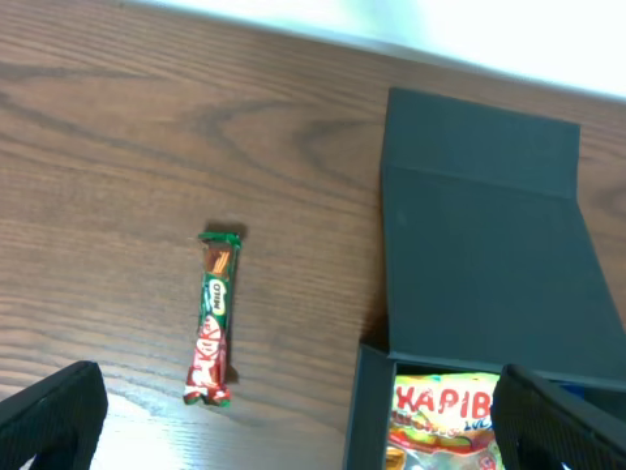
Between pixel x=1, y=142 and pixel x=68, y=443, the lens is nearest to pixel x=68, y=443.
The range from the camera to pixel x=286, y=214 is thirty-eight centimetres.
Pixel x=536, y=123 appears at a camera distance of forty-three centimetres.
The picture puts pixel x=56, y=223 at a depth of thirty-five centimetres.
